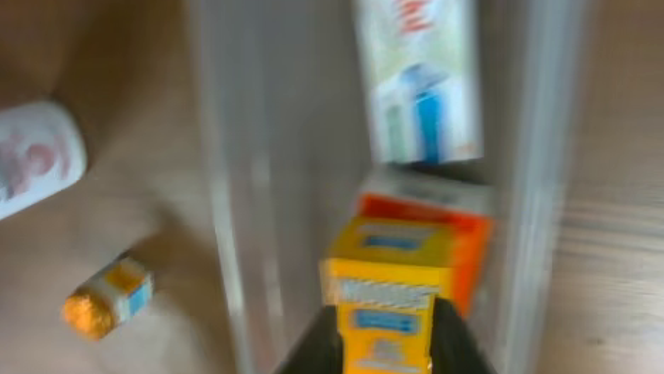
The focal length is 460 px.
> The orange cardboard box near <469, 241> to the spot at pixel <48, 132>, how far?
11.1 inches
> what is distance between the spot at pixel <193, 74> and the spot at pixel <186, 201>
3.7 inches
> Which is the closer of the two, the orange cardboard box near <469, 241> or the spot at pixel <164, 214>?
the orange cardboard box near <469, 241>
